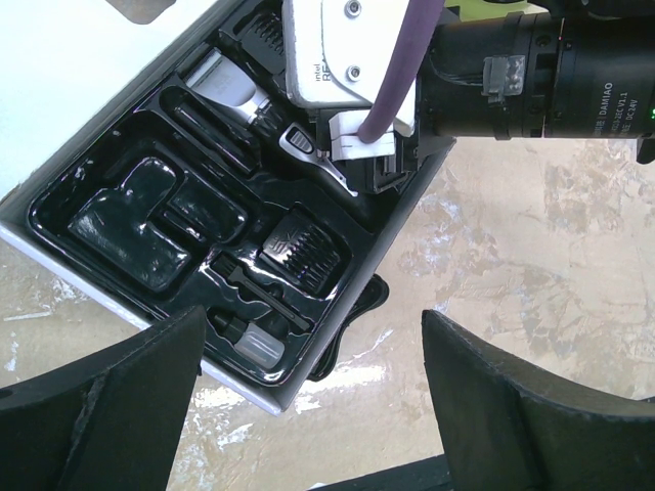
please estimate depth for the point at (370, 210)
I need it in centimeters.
32.6 cm
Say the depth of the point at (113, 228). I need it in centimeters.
28.3 cm
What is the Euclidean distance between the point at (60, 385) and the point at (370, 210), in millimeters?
270 mm
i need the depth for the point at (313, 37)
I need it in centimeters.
13.3 cm
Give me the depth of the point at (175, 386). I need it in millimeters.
118 mm
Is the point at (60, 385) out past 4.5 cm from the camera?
Yes
